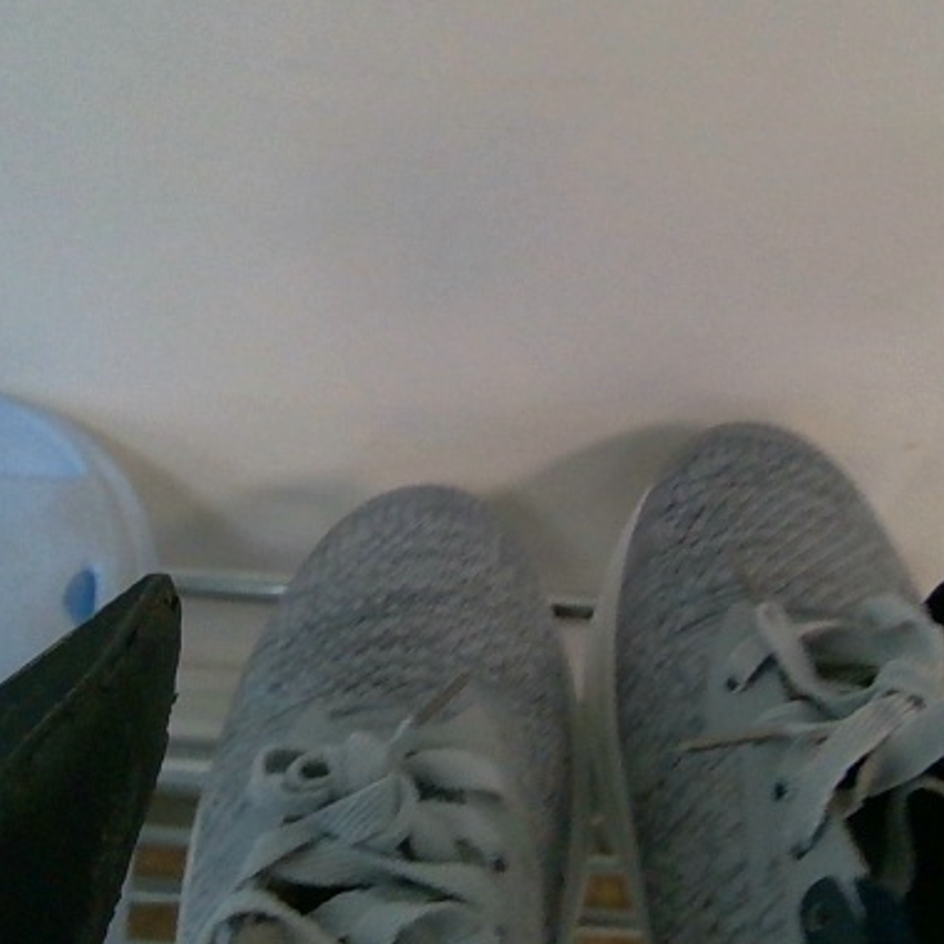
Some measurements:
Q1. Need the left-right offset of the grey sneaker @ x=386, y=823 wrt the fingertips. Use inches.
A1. Left by 1.1 in

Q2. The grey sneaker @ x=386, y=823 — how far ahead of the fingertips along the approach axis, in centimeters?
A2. 3.3 cm

